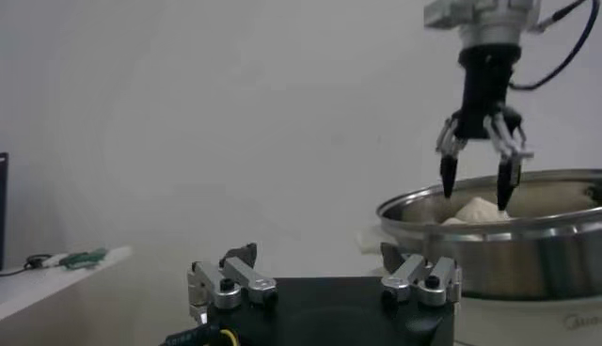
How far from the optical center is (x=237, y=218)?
2.389 feet

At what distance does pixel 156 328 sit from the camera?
0.754 m

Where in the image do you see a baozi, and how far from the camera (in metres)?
[477, 211], 0.456 metres

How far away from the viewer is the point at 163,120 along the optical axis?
723mm

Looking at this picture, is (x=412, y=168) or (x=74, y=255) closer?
(x=74, y=255)

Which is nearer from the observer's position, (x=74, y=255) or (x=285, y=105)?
(x=74, y=255)

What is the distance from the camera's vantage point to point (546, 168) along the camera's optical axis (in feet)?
2.265

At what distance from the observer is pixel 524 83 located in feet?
2.236

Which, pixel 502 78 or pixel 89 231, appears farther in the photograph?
pixel 89 231

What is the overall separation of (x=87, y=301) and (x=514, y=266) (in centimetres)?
90.0

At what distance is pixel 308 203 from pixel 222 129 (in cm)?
26.5

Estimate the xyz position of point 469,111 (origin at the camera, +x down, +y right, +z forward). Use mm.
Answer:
(-84, 216, 399)

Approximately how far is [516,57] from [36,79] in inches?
38.16

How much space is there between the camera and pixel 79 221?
746 millimetres

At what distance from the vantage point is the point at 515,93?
68.4 centimetres

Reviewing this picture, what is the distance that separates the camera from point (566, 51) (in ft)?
2.204

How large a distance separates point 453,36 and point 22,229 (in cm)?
112.3

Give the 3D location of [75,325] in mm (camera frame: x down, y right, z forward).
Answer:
(373, -568, 761)

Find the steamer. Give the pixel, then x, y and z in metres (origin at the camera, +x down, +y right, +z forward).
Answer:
(508,235), at (0.052, 0.180, 0.270)
